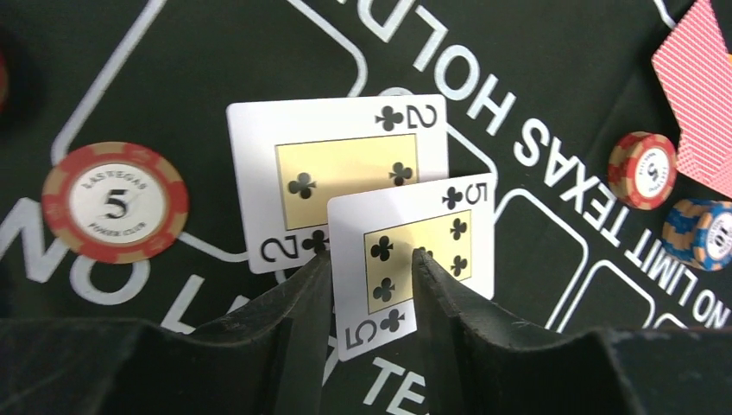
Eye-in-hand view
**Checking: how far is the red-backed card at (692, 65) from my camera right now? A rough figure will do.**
8 in

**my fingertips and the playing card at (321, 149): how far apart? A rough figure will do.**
2 in

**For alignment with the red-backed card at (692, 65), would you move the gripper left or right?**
Right

